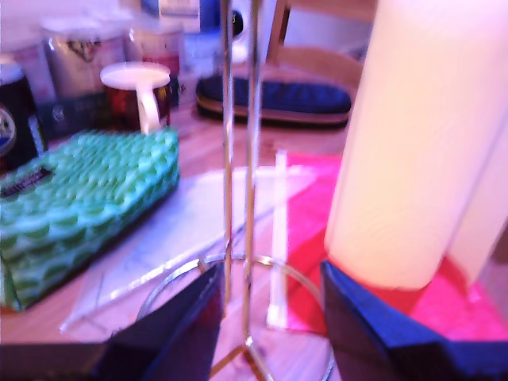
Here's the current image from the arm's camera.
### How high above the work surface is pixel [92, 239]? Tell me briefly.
It's 29 mm up.

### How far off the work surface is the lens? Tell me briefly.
The camera is at 216 mm.

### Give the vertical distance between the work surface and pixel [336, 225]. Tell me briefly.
Its height is 31 mm.

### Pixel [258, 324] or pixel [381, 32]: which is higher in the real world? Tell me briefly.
It's pixel [381, 32].

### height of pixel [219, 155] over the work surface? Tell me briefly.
It's 0 mm up.

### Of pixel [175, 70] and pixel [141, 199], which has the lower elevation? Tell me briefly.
Pixel [141, 199] is lower.

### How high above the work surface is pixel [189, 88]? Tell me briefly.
It's 30 mm up.

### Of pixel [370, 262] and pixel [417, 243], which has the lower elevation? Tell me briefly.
It's pixel [370, 262].

